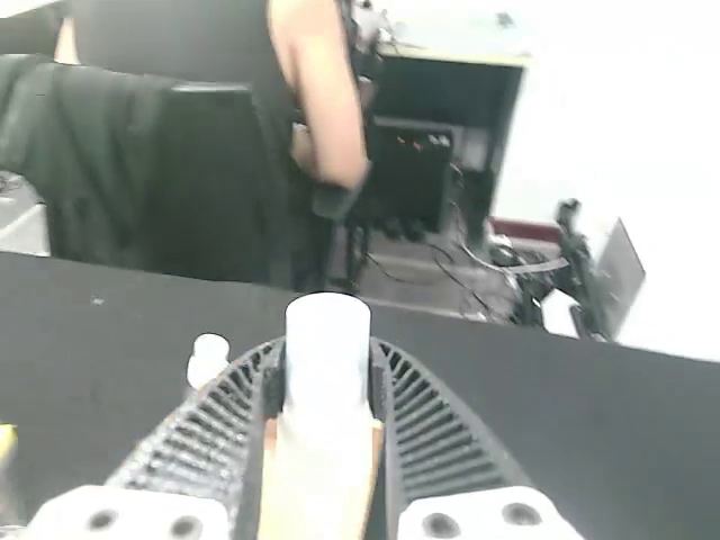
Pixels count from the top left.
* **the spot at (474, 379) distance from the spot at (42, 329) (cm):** 43.9
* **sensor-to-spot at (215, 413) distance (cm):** 9.9
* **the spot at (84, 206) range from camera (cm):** 70.1
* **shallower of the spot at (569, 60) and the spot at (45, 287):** spot at (45, 287)
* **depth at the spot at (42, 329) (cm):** 53.0
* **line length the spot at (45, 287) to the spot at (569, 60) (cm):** 149.0
